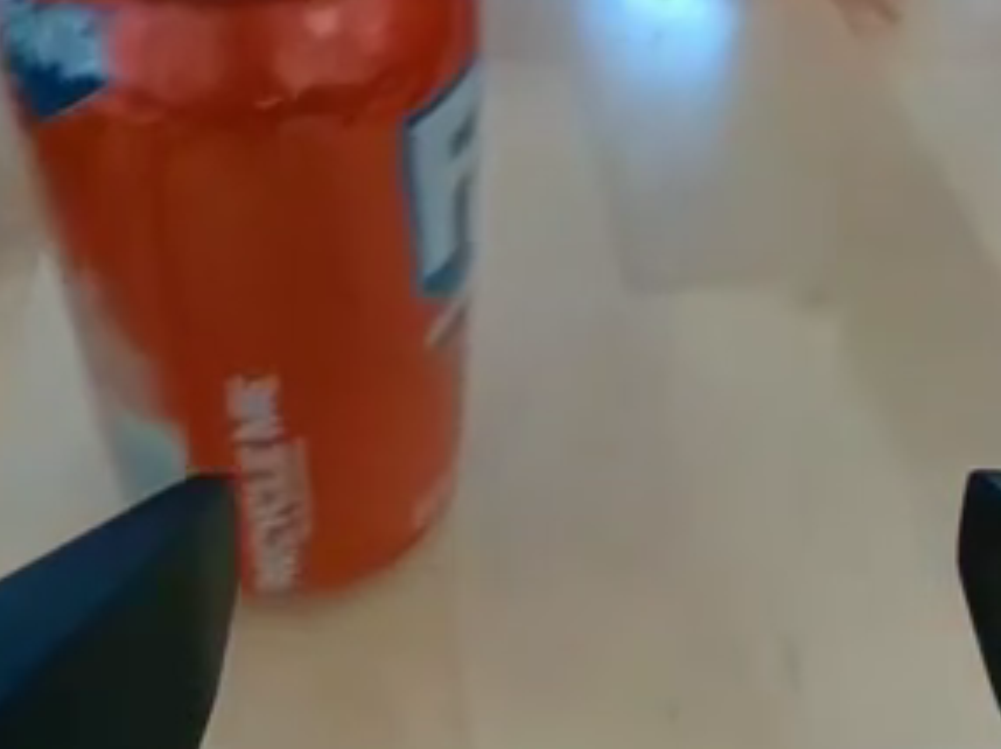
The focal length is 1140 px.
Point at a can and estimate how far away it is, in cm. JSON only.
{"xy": [236, 19], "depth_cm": 13.1}
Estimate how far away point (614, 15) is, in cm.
36.0
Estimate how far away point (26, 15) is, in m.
0.136
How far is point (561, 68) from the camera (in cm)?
33.6
